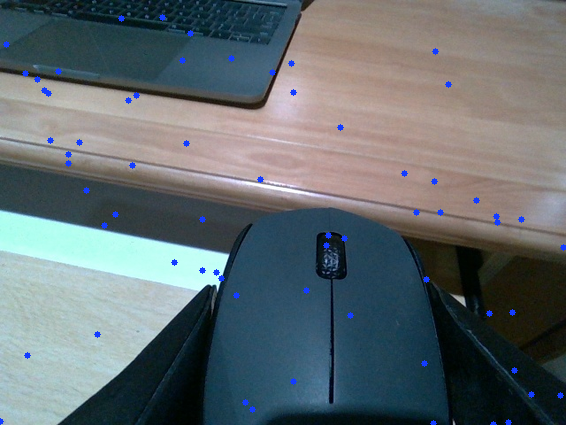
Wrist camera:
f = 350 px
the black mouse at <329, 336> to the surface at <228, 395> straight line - 2.4 cm
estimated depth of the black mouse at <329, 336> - 7.8 cm
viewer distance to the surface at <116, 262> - 23.3 cm
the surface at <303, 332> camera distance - 7.9 cm
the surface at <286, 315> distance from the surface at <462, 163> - 17.0 cm
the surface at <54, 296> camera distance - 21.7 cm
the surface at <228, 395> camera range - 7.2 cm
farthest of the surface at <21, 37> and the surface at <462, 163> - the surface at <21, 37>
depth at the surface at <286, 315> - 8.2 cm
